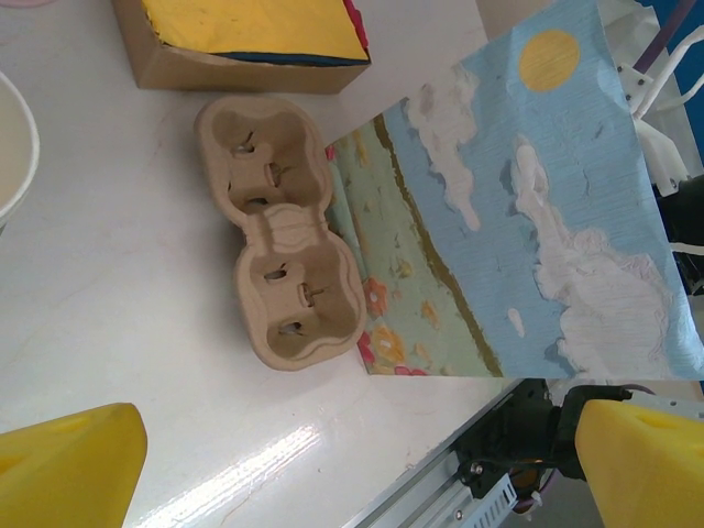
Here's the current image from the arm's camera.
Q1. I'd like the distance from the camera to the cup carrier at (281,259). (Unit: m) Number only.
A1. 0.341

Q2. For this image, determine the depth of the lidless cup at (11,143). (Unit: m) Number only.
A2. 0.177

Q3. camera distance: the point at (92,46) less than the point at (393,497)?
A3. yes

